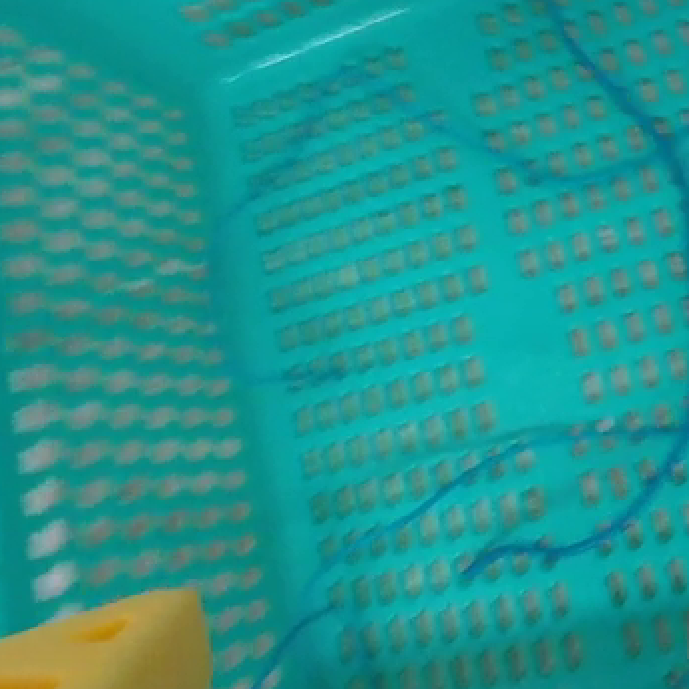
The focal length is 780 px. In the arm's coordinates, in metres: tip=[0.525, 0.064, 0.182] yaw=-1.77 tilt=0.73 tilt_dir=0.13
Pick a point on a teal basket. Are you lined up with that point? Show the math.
Teal basket: pixel (98, 245)
Where the gripper would land, going straight down: (586, 554)
Gap right in the picture: about -0.133 m
Gap up in the picture: about 0.094 m
Picture right, in the arm's axes = (cos(yaw), sin(yaw)) = (cos(-1.77), sin(-1.77)) = (-0.198, -0.980)
Picture up, in the arm's axes = (-sin(yaw), cos(yaw)) = (0.980, -0.198)
Move = gap right * picture right + gap up * picture up = -0.133 * (-0.198, -0.980) + 0.094 * (0.980, -0.198) = (0.118, 0.112) m
Target = tip + move = (0.525, 0.064) + (0.118, 0.112) = (0.643, 0.176) m
Length of the move = sqrt(0.118^2 + 0.112^2) = 0.163 m
Lined up (within 0.02 m)? 0.163 >= 0.02, so no
